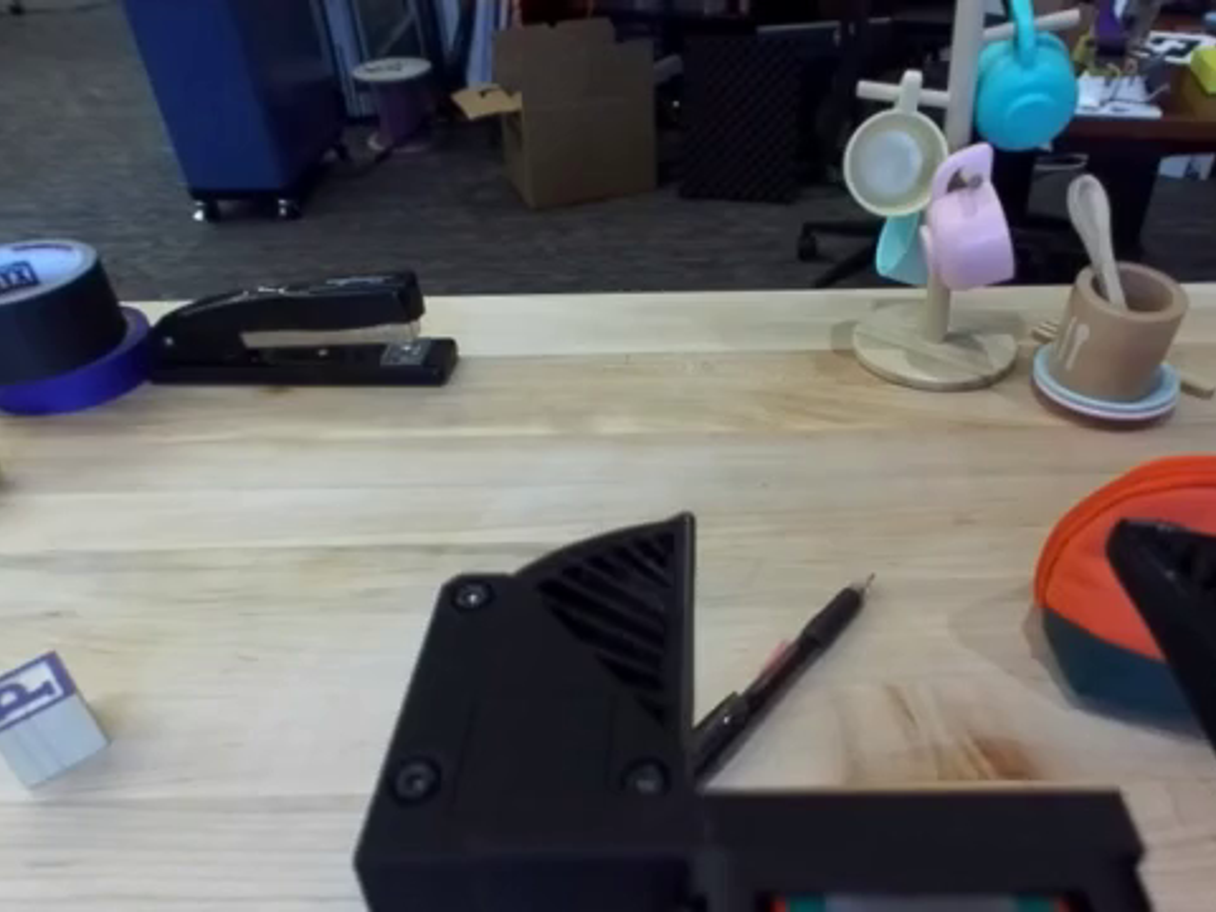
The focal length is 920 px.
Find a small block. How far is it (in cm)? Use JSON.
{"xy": [34, 718], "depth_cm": 33.0}
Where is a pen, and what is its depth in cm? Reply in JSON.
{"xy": [781, 682], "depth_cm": 36.7}
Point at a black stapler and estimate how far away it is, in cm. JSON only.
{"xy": [302, 333], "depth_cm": 55.2}
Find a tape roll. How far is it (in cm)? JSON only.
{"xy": [21, 315], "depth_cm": 50.9}
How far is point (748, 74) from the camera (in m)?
2.934
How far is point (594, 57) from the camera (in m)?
2.962
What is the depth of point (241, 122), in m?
2.890
